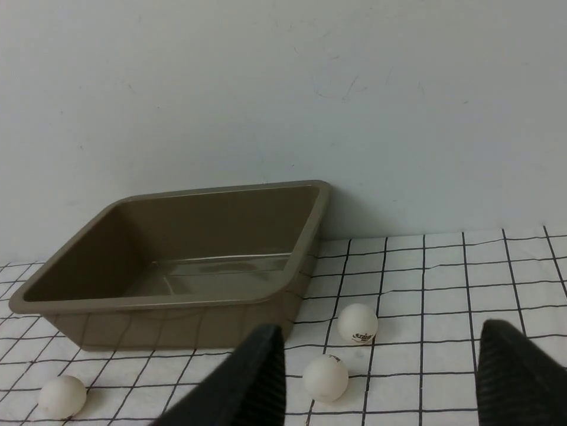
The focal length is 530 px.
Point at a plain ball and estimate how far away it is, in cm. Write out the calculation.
Pixel: (325, 371)
Edges: (307, 392), (344, 365)
Apparent span = √((344 - 307)² + (392 - 365)²) = 46 px
Actual span ≈ 3.9 cm
Depth = focal length · actual span / apparent span = 530 · 3.9 / 46 = 44.9 cm
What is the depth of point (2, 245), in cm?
82.1
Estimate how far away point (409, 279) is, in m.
0.616
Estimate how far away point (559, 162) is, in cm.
61.4
